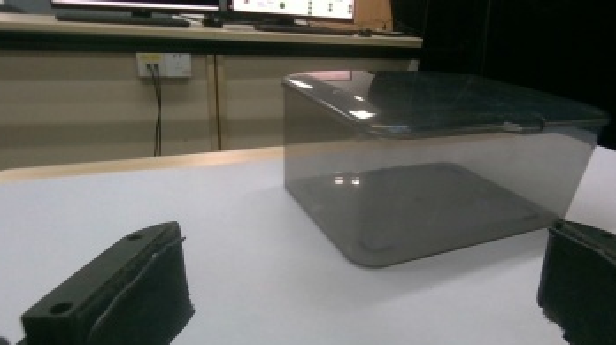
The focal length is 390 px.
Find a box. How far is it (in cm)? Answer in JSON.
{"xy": [438, 158], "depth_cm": 24.0}
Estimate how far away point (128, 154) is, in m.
1.384
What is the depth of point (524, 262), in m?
0.287
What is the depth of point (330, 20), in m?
1.801
